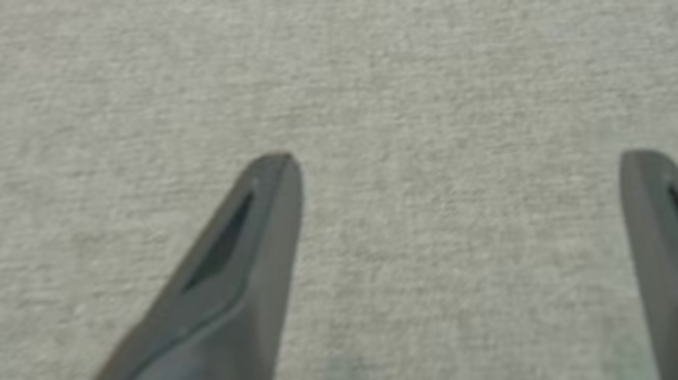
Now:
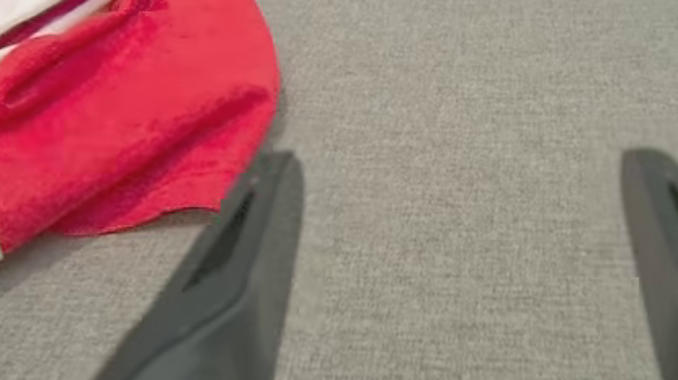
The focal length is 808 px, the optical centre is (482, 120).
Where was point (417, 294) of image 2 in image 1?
[33, 205]
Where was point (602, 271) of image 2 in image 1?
[287, 145]
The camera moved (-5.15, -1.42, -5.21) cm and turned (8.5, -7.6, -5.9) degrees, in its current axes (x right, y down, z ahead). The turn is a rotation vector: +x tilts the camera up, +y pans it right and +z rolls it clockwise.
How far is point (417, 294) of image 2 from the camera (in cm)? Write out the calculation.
Same point in image 1: (33, 205)
Lens distortion: small
Corrected for the turn = (33, 205) rotated by (-8.5, 7.6, 5.9) degrees = (144, 280)
Shift in x = 144 - 417 = -273 px
Pixels from centre = 144 - 482 = -338 px
Depth = (focal length · move right - pixels from centre · move ahead) / shift = (808 · (-5.15) - (-338) · (-5.21)) / (-273) = (-4161.2 - 1760.98) / (-273) = -5922.18 / (-273) = 21.7 cm
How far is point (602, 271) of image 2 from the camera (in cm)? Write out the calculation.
Same point in image 1: (287, 145)
Lens distortion: small
Corrected for the turn = (287, 145) rotated by (-8.5, 7.6, 5.9) degrees = (388, 250)
Shift in x = 388 - 602 = -214 px
Pixels from centre = 388 - 482 = -94 px
Depth = (focal length · move right - pixels from centre · move ahead) / shift = (808 · (-5.15) - (-94) · (-5.21)) / (-214) = (-4161.2 - 489.74) / (-214) = -4650.94 / (-214) = 21.7 cm
